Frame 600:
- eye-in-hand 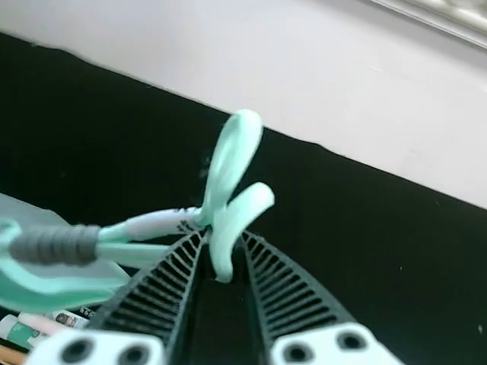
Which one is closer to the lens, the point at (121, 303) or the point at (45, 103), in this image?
The point at (121, 303)
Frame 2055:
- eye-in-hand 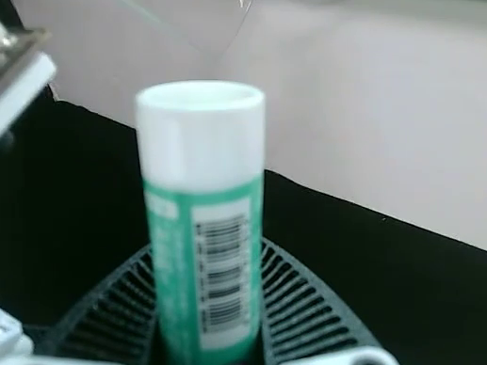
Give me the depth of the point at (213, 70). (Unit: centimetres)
45.4 centimetres
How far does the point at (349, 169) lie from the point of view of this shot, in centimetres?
44.0 centimetres
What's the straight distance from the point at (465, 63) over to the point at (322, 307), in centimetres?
30.1 centimetres
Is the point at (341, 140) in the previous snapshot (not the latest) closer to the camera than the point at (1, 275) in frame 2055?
No
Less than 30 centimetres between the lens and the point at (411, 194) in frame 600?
No
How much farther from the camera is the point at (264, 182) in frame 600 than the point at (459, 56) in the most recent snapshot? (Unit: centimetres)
18.3 centimetres
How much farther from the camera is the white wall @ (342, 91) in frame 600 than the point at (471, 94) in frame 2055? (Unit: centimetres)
20.8 centimetres
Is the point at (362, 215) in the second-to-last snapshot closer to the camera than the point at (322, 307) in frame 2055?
No
